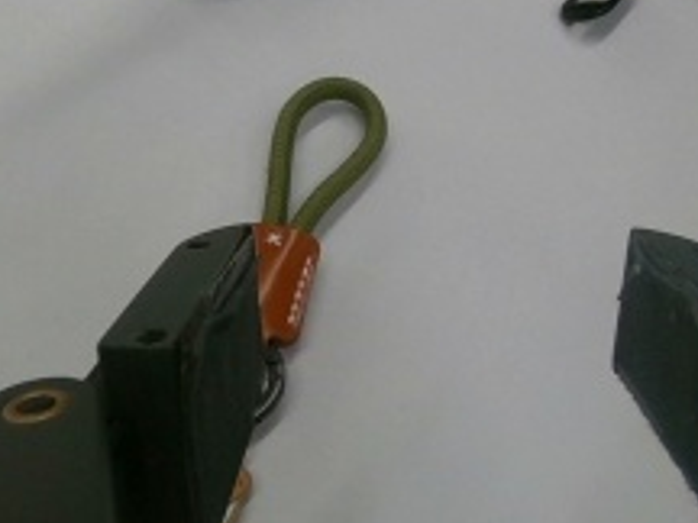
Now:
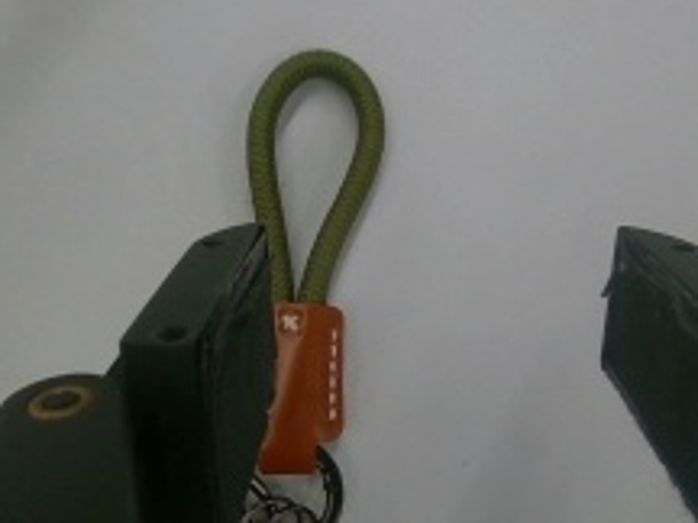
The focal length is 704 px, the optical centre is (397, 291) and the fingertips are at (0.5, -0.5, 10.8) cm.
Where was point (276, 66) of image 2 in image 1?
[299, 87]
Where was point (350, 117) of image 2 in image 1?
[359, 127]
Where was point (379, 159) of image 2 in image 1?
[377, 154]
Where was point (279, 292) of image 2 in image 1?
[271, 224]
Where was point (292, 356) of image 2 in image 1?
[269, 265]
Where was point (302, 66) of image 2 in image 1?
[321, 88]
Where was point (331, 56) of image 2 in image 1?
[346, 81]
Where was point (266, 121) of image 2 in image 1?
[288, 128]
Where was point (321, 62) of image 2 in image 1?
[338, 87]
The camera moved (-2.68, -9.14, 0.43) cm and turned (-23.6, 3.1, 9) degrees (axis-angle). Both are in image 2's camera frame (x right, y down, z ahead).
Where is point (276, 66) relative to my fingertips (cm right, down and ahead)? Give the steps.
Same point in image 1: (299, 87)
Lens distortion: small
Corrected for the turn = (299, 87) rotated by (23.6, -3.1, -9) degrees = (165, -270)
Parallax in y = -270 - 66 = -336 px
Pixels from centre = -270 - 291 = -561 px
Depth = (focal length * move down - pixels from centre * move ahead) / parallax = (704 * (-9.14) - (-561) * 0.43) / (-336) = (-6434.56 - (-241.23)) / (-336) = -6193.33 / (-336) = 18.4 cm
Right of the camera = (x - centre x) * depth / focal length = (276 - 397) * 18.4 / 704 = -3.2 cm
Down from the camera = (y - centre y) * depth / focal length = (66 - 291) * 18.4 / 704 = -5.9 cm
Offset = (right, down, depth) - fingertips = (-3.2, -5.9, 18.4) - (0.5, -0.5, 10.8) = (-3.7, -5.4, 7.6) cm
Between the fingers? no
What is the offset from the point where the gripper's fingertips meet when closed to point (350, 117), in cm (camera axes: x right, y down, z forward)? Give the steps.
Same point in image 1: (359, 127)
Lens distortion: small
Corrected for the turn = (359, 127) rotated by (23.6, -3.1, -9) degrees = (251, -221)
Parallax in y = -221 - 117 = -338 px
Pixels from centre = -221 - 291 = -512 px
Depth = (focal length * move down - pixels from centre * move ahead) / parallax = (704 * (-9.14) - (-512) * 0.43) / (-338) = (-6434.56 - (-220.16)) / (-338) = -6214.4 / (-338) = 18.4 cm
Right of the camera = (x - centre x) * depth / focal length = (350 - 397) * 18.4 / 704 = -1.2 cm
Down from the camera = (y - centre y) * depth / focal length = (117 - 291) * 18.4 / 704 = -4.5 cm
Offset = (right, down, depth) - fingertips = (-1.2, -4.5, 18.4) - (0.5, -0.5, 10.8) = (-1.7, -4.0, 7.6) cm
Between the fingers? no
